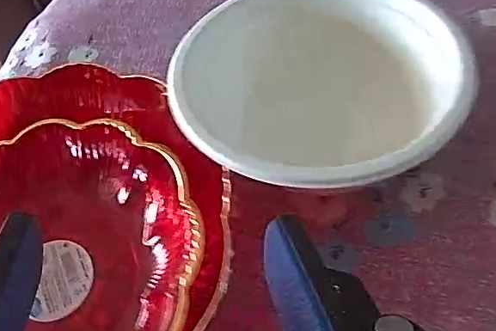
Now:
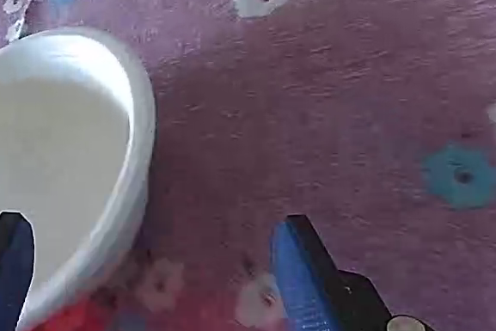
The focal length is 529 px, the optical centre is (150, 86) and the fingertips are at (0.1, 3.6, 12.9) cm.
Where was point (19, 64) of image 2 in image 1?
out of view
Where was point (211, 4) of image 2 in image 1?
[458, 9]
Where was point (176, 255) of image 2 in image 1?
[436, 172]
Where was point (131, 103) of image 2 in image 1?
[459, 59]
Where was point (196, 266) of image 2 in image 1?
[452, 182]
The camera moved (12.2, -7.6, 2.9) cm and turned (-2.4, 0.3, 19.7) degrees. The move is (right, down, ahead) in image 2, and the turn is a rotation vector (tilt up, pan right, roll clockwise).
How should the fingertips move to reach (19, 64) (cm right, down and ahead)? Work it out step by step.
In image 1: out of view, so can't triangulate
Depth ≈ 22.8 cm
Right of the camera ≈ -5.8 cm
Down from the camera ≈ -1.0 cm
From the fingertips = (right, down, depth) - fingertips = (-5.8, -1.0, 22.8) - (0.1, 3.6, 12.9) = (-5.9, -4.6, 9.9) cm
Between the fingers? no
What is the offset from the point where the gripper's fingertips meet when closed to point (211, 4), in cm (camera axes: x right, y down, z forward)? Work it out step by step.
In image 1: (458, 9)
Lens distortion: too large to triangulate
Depth ≈ 23.5 cm
Right of the camera = (x - centre x) × depth / focal length = (211 - 150) × 23.5 / 529 = 2.7 cm
Down from the camera = (y - centre y) × depth / focal length = (4 - 86) × 23.5 / 529 = -3.6 cm
From the fingertips = (right, down, depth) - fingertips = (2.7, -3.6, 23.5) - (0.1, 3.6, 12.9) = (2.6, -7.2, 10.6) cm
Between the fingers? no
